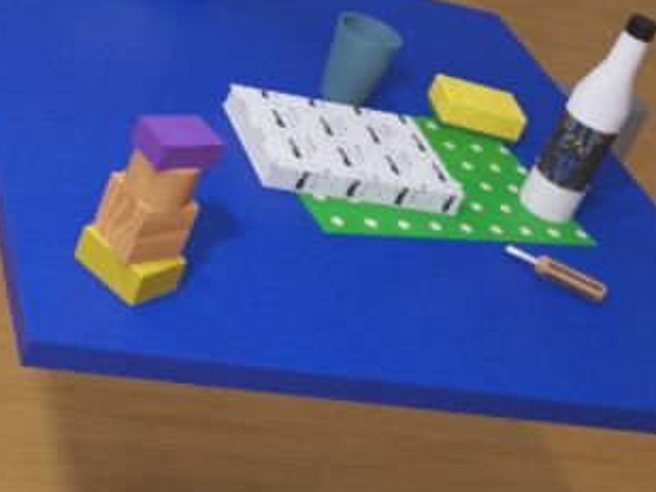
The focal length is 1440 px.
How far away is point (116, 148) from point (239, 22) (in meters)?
0.400

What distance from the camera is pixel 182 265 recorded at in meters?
1.152

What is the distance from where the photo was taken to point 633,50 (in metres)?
1.457

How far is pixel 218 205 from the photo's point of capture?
1.308 metres

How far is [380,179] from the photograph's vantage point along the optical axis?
4.642 ft

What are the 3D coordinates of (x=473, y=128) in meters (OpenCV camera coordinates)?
(0.166, -0.133, 1.646)

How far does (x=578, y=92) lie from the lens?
1.490 meters

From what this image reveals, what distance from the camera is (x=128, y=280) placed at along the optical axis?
1.122 m

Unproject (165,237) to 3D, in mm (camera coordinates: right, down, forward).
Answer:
(-127, -6, 1122)

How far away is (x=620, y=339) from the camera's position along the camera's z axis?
1.392 m

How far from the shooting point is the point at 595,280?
142.7 centimetres

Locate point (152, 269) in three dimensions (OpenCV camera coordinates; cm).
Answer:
(-13.7, 1.8, 112.4)

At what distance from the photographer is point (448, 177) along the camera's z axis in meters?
1.477
